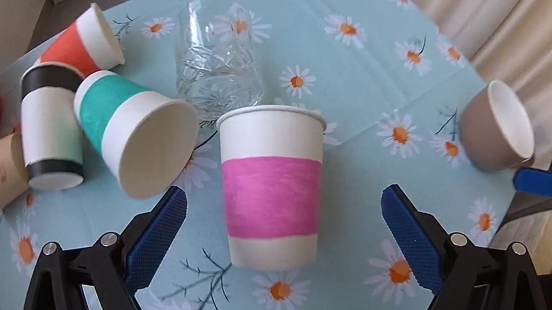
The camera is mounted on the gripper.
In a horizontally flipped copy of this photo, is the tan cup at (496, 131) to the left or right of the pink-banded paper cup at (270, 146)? Left.
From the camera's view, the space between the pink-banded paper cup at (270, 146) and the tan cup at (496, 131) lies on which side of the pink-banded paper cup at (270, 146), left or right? Right.
